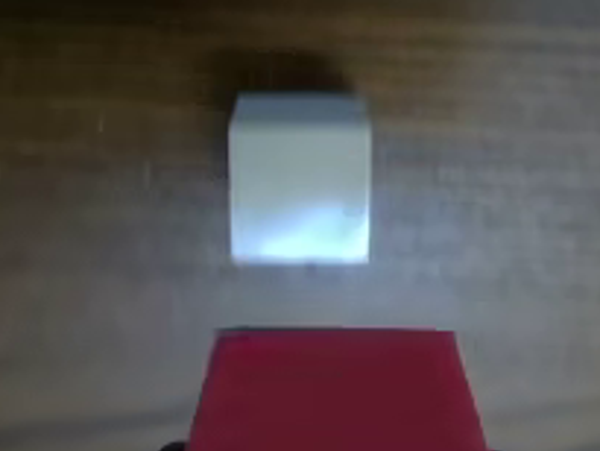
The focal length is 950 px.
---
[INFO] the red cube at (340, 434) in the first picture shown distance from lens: 85 millimetres
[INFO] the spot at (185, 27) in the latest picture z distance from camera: 190 millimetres
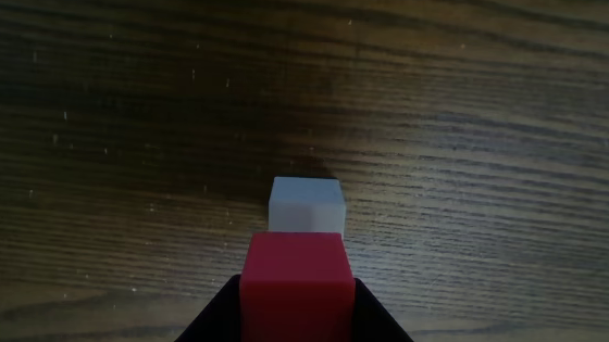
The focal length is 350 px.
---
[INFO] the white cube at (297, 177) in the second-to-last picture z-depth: 176 millimetres
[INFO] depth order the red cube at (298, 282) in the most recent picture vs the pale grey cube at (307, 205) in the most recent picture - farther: The pale grey cube
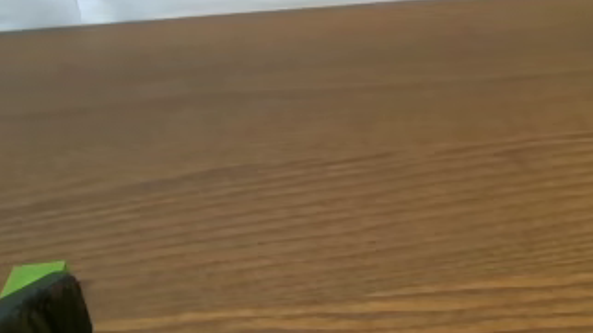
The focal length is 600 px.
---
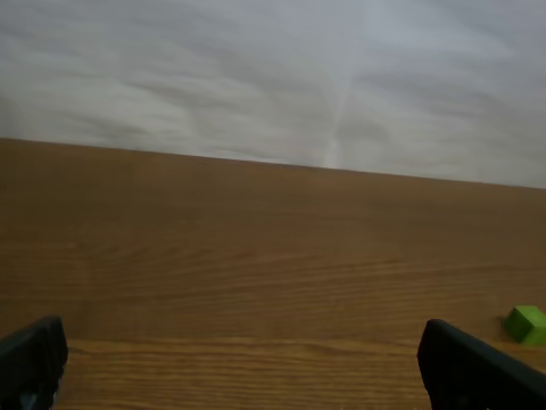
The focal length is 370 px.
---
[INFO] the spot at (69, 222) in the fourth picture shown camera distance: 397 millimetres
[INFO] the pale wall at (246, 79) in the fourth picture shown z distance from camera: 581 millimetres
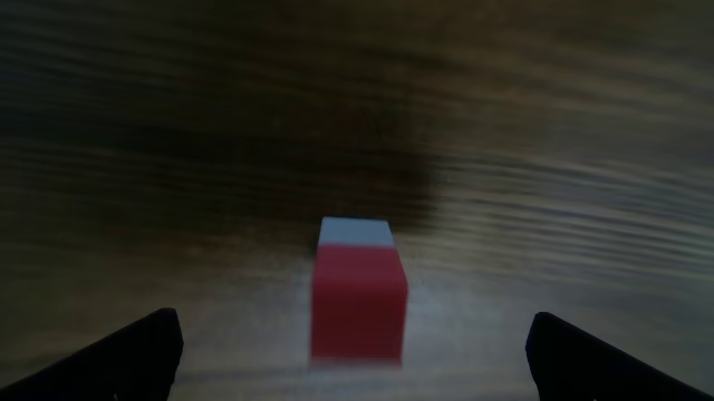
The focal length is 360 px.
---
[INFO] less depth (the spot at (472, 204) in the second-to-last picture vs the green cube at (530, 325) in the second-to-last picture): The green cube at (530, 325) in the second-to-last picture
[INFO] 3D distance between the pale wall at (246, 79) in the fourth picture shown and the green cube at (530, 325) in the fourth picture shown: 475 millimetres
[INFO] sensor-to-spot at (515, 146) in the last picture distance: 139 millimetres
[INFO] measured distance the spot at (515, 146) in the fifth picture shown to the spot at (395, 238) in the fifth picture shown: 59 millimetres
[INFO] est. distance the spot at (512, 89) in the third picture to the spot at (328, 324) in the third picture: 257 millimetres
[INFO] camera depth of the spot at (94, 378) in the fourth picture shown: 253 millimetres
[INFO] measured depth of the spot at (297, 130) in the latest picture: 135 millimetres
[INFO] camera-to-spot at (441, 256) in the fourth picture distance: 497 millimetres
